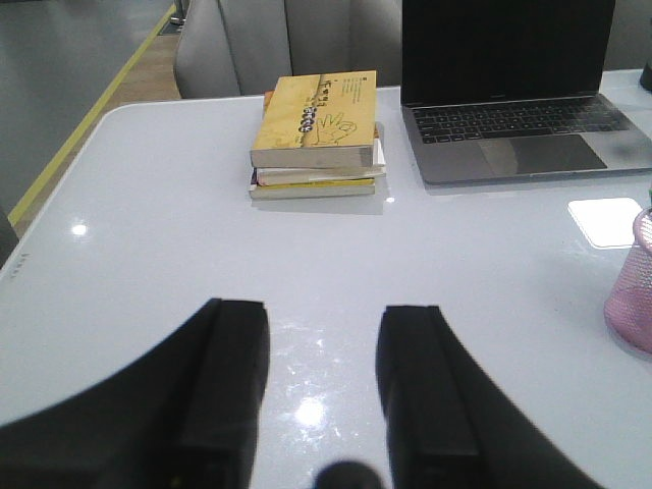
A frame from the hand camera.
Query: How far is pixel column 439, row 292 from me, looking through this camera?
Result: Pixel column 439, row 292 sits about 479 millimetres away.
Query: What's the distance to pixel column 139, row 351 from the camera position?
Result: About 446 millimetres from the camera.
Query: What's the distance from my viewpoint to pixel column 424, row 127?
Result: 712 millimetres, roughly.
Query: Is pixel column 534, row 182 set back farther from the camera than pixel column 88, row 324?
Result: yes
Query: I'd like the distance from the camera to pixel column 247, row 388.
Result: Close to 85 millimetres.
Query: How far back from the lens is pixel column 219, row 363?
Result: 91 millimetres, roughly.
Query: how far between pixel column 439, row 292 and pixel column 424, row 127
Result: It comes to 310 millimetres.
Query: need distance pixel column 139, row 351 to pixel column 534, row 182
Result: The distance is about 476 millimetres.
